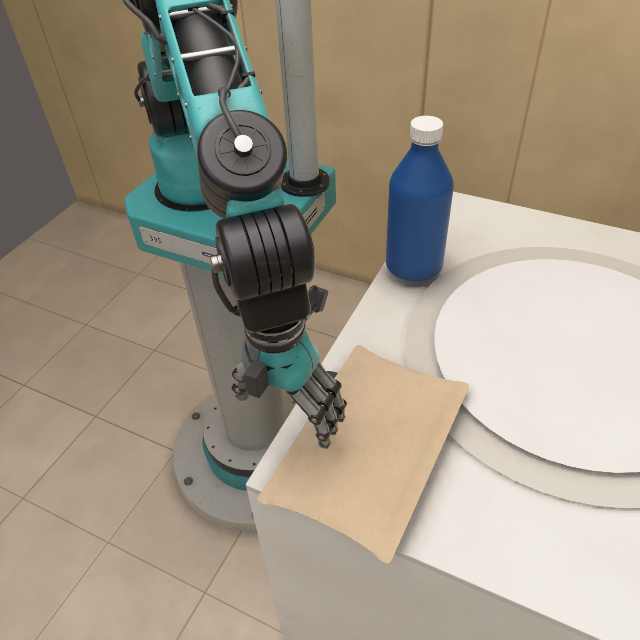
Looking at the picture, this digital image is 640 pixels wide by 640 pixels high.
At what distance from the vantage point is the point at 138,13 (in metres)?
0.572

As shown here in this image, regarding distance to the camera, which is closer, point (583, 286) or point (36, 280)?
point (583, 286)

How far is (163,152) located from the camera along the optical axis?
996 millimetres

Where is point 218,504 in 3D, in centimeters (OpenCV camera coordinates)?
(-26.6, 48.3, 159.4)

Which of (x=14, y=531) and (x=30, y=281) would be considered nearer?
(x=14, y=531)

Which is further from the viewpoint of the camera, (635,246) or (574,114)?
(574,114)

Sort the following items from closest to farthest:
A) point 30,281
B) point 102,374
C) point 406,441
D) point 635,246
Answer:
point 406,441, point 635,246, point 102,374, point 30,281

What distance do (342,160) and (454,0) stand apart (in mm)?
590

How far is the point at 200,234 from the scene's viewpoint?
3.278 ft

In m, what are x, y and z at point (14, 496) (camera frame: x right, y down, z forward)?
(-0.845, 0.488, 1.686)

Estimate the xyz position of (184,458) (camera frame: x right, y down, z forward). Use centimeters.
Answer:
(-37.7, 38.6, 169.7)

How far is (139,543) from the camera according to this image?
1575 millimetres

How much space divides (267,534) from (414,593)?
19.9 cm

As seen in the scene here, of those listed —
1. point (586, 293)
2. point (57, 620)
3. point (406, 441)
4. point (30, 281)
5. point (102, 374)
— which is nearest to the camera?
point (406, 441)

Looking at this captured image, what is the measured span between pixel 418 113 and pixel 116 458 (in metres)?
1.310

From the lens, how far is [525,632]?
64.2 centimetres

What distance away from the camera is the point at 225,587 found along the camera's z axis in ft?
4.879

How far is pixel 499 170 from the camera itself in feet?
5.657

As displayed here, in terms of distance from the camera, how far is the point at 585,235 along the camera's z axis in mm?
1015

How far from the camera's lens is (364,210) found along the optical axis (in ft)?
6.678

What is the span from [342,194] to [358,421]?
1.410 meters

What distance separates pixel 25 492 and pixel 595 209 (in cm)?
176.0

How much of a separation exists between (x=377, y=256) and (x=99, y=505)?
118.9 cm
